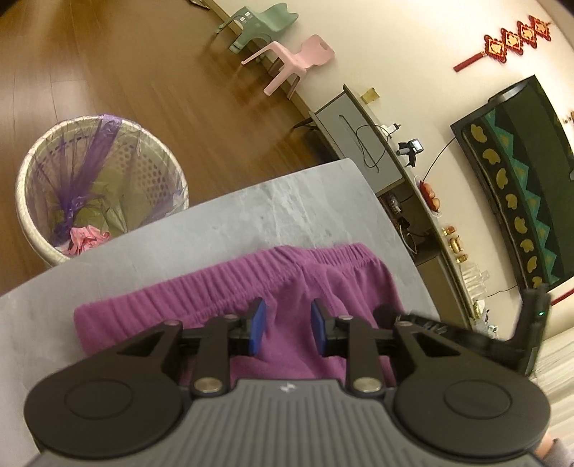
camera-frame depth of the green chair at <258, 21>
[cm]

It's roughly 146.3 centimeters from the lens.

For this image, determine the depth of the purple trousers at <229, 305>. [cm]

Roughly 14.3 centimeters.

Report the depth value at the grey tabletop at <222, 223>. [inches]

8.1 inches.

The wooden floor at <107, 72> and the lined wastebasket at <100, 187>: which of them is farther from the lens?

I think the wooden floor.

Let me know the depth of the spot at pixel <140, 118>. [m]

It's roughly 0.782 meters from the lens.

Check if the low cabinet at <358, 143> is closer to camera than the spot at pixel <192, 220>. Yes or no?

no

